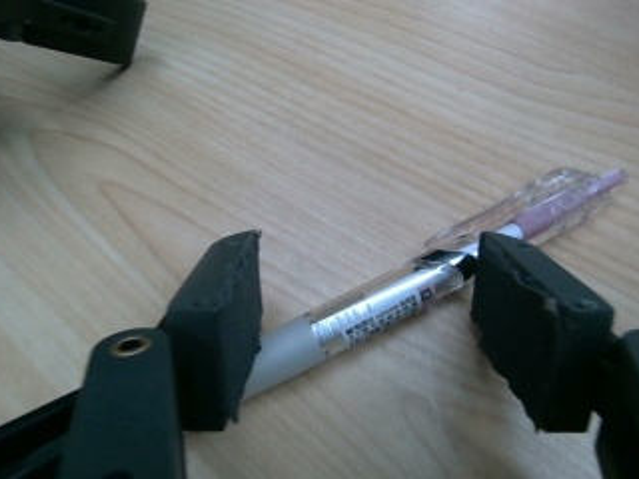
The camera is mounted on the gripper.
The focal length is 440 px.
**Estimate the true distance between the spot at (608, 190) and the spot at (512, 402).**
66 mm

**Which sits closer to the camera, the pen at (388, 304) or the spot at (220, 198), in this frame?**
the pen at (388, 304)

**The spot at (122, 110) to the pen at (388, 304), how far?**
120 mm

